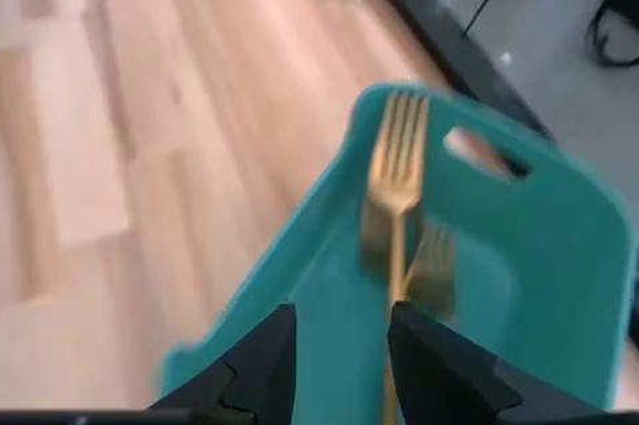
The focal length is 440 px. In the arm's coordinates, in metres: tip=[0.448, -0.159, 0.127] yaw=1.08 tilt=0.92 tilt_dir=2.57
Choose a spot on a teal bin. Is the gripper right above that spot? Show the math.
Teal bin: pixel (546, 240)
Going straight down, the gripper lands at: (302, 416)
Gap right in the picture ≈ 0.130 m
Gap up in the picture ≈ 0.086 m
Picture right, in the arm's axes = (cos(yaw), sin(yaw)) = (cos(1.08), sin(1.08)) = (0.471, 0.882)
Picture up, in the arm's axes = (-sin(yaw), cos(yaw)) = (-0.882, 0.471)
Move = gap right * picture right + gap up * picture up = 0.130 * (0.471, 0.882) + 0.086 * (-0.882, 0.471) = (-0.015, 0.155) m
Goal = tip + move = (0.448, -0.159) + (-0.015, 0.155) = (0.433, -0.004) m
Length of the move = sqrt((-0.015)^2 + 0.155^2) = 0.156 m
Lined up (within 0.02 m)? 0.156 >= 0.02, so no
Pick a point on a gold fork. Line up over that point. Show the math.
Gold fork: pixel (394, 194)
Going straight down, the gripper lands at: (302, 416)
Gap right in the picture ≈ 0.042 m
Gap up in the picture ≈ 0.101 m
Picture right, in the arm's axes = (cos(yaw), sin(yaw)) = (cos(1.08), sin(1.08)) = (0.471, 0.882)
Picture up, in the arm's axes = (-sin(yaw), cos(yaw)) = (-0.882, 0.471)
Move = gap right * picture right + gap up * picture up = 0.042 * (0.471, 0.882) + 0.101 * (-0.882, 0.471) = (-0.069, 0.085) m
Goal = tip + move = (0.448, -0.159) + (-0.069, 0.085) = (0.379, -0.074) m
Length of the move = sqrt((-0.069)^2 + 0.085^2) = 0.109 m
Lined up already (within 0.02 m)? 0.109 >= 0.02, so no
